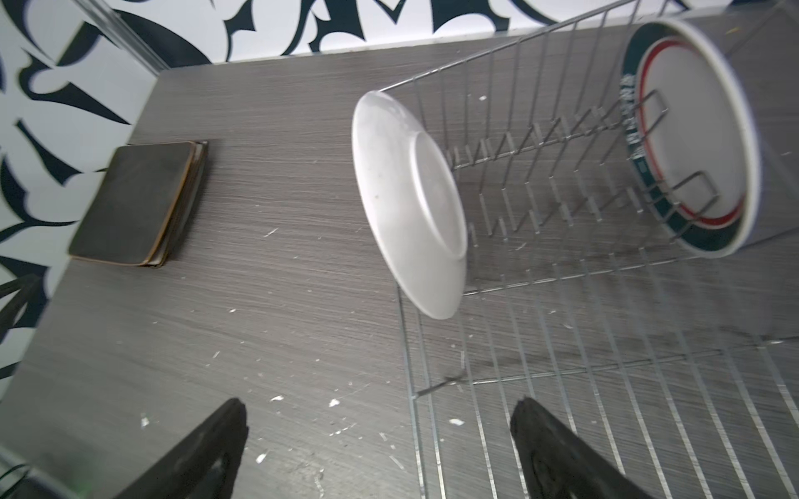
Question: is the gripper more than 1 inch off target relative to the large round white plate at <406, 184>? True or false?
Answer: true

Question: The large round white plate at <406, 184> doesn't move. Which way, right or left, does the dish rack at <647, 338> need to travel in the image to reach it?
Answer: left

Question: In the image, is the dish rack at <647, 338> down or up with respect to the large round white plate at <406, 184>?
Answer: down

